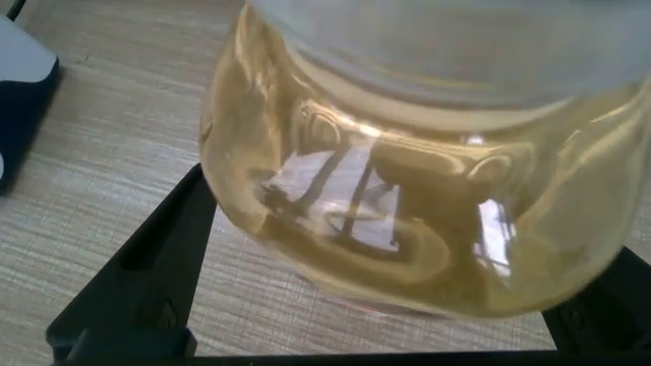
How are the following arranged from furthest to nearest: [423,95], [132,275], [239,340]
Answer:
[423,95], [239,340], [132,275]

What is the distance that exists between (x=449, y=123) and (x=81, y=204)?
0.205 m

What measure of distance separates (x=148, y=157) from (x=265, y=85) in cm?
7.8

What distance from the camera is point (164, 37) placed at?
220 mm

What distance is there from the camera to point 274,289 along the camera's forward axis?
0.504 feet

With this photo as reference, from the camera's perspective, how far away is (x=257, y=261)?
0.522 ft

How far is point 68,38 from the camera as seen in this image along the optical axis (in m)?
0.227

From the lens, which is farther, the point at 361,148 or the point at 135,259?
the point at 361,148

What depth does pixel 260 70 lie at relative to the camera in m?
0.198

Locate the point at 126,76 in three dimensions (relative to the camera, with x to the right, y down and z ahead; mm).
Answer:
(-126, -67, 209)

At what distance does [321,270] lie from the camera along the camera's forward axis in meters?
0.146

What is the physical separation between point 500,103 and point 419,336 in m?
0.132

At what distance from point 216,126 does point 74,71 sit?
0.383 ft

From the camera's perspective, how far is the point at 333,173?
0.171 meters

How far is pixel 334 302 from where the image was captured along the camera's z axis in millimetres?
150

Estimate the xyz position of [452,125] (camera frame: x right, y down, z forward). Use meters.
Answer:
(0.070, -0.031, 0.181)

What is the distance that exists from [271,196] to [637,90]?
202 mm

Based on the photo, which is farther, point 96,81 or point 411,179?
point 96,81

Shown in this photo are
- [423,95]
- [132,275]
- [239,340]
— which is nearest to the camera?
[132,275]

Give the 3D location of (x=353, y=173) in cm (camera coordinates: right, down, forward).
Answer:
(1.5, -0.4, 17.0)

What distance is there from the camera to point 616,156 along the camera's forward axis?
16.6 centimetres

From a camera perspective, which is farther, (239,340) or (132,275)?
(239,340)
